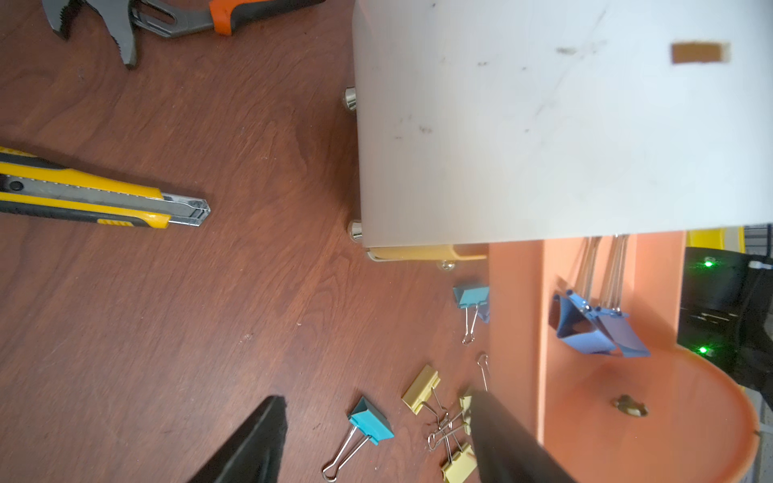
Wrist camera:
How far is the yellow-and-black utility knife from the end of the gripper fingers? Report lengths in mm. Around 221 millimeters.
